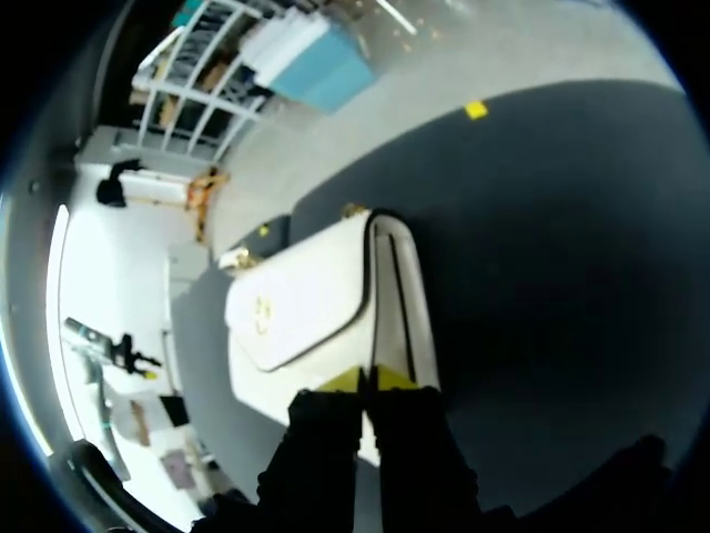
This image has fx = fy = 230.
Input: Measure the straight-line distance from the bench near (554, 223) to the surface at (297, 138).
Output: Close to 1987 mm.
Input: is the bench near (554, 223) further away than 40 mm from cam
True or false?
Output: true
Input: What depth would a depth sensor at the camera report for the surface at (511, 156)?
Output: That's 121 mm.
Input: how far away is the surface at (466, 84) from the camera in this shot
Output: The surface at (466, 84) sits about 868 mm away.
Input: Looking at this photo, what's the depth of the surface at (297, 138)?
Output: 1625 mm from the camera.
